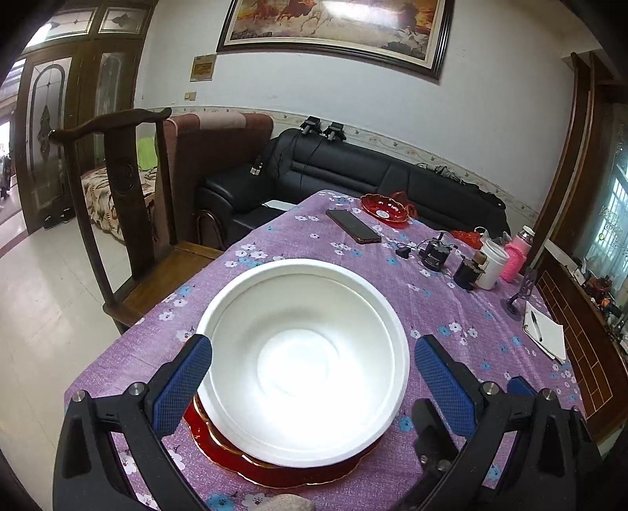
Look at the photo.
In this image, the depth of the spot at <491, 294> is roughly 50.7 cm.
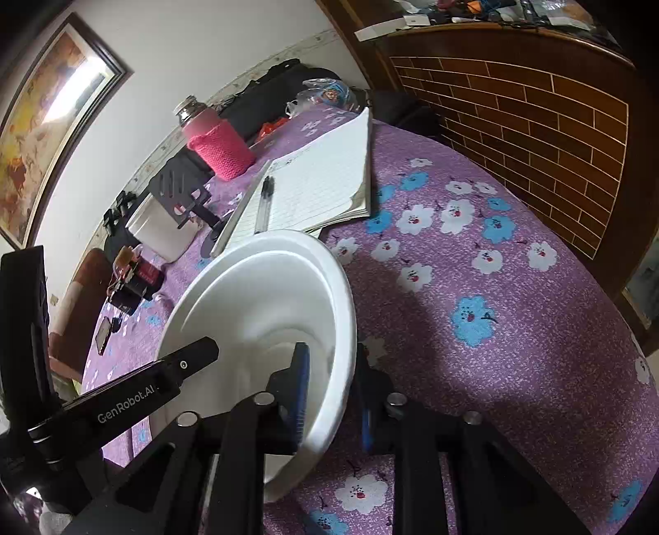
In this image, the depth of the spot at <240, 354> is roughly 17.0 cm.
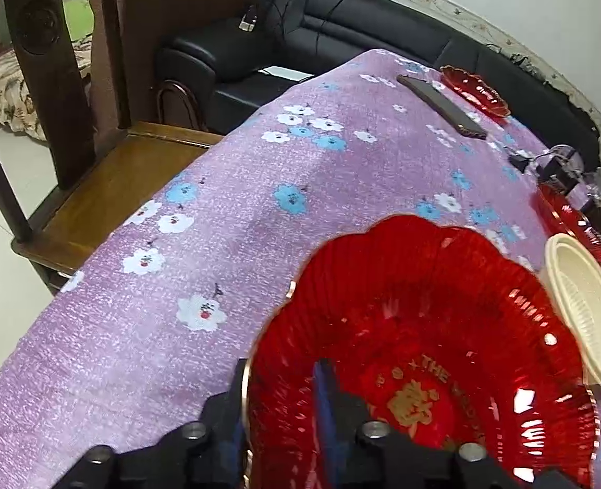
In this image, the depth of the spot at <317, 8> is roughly 118.0 cm.
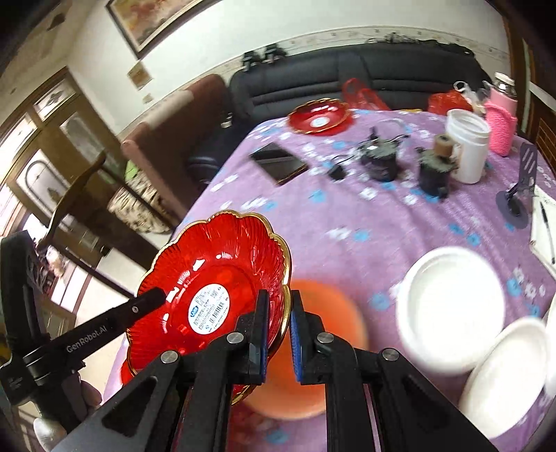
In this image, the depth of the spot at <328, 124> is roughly 46.5 cm.
